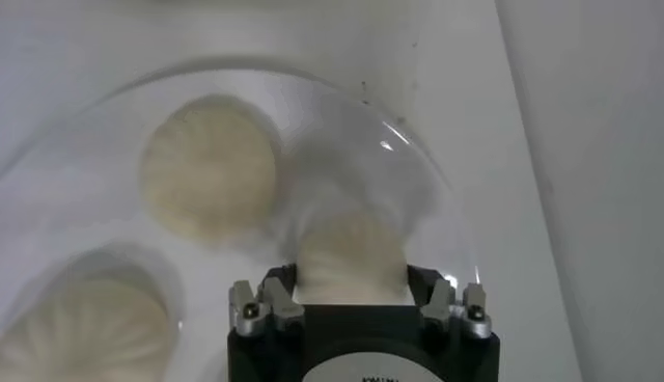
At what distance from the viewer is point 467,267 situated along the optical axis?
10.35 inches

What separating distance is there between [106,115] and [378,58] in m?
0.20

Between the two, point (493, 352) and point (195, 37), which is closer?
point (493, 352)

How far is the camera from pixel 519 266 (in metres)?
0.29

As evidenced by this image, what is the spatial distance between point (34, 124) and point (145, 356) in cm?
15.7

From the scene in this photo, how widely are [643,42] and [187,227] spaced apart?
1.033 ft

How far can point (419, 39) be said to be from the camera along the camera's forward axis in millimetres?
287

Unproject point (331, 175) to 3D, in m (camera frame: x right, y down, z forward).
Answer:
(-0.003, -0.014, 0.247)

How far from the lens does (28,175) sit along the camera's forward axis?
18.4cm

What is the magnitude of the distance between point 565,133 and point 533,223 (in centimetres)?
7.9

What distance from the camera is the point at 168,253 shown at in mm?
216

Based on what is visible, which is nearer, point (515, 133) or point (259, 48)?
point (259, 48)

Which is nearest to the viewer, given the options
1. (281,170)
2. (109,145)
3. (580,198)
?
(109,145)

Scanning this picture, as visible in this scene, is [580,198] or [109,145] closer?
[109,145]

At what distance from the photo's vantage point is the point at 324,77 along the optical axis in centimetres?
26.2

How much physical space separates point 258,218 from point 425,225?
123mm

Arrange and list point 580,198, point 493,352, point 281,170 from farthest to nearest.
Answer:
point 580,198
point 281,170
point 493,352

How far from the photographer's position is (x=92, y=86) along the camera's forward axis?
0.721 ft

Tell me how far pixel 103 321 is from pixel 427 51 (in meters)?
0.29

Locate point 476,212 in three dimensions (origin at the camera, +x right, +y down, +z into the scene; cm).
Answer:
(11.6, 1.4, 28.4)

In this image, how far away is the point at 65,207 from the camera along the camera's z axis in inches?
7.62

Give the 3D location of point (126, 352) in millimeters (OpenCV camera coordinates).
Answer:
(-103, 77, 167)

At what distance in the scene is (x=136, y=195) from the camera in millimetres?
209
